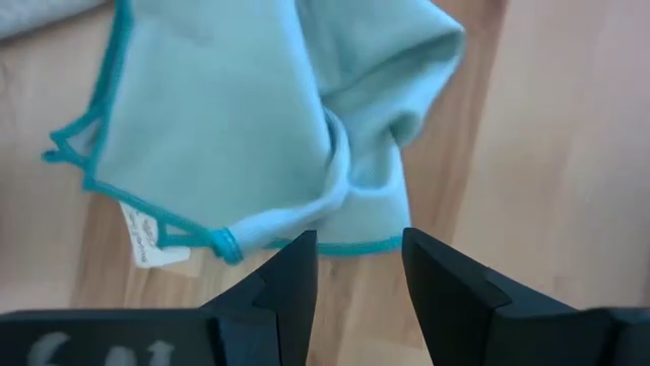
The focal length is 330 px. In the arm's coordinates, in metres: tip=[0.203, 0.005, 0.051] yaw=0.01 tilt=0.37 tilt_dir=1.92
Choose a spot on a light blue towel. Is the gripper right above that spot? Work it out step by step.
Light blue towel: pixel (262, 98)
Where the gripper would land: (362, 226)
Error right in the image ~ -0.048 m
Error up in the image ~ 0.062 m
Image right, in the arm's axes = (cos(yaw), sin(yaw)) = (cos(0.01), sin(0.01)) = (1.000, 0.010)
Image up, in the arm's axes = (-sin(yaw), cos(yaw)) = (-0.010, 1.000)
Move = error right * image right + error up * image up = -0.048 * (1.000, 0.010) + 0.062 * (-0.010, 1.000) = (-0.049, 0.062) m
Goal = tip + move = (0.203, 0.005) + (-0.049, 0.062) = (0.154, 0.067) m
Length of the move = sqrt((-0.049)**2 + 0.062**2) = 0.079 m
Lined up (within 0.02 m)? 0.079 >= 0.02, so no
